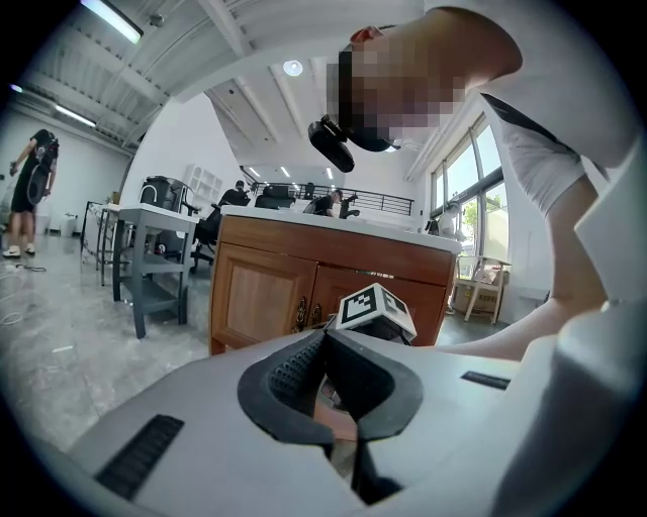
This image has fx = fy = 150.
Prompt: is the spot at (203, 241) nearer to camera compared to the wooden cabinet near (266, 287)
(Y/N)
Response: N

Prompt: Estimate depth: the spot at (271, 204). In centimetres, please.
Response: 169.5 centimetres

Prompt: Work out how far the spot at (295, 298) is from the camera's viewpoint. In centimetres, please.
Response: 33.2 centimetres

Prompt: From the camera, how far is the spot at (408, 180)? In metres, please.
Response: 6.064 metres

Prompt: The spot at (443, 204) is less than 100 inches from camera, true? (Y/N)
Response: N

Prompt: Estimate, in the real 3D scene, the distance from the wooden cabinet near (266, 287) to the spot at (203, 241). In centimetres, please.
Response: 165.4 centimetres

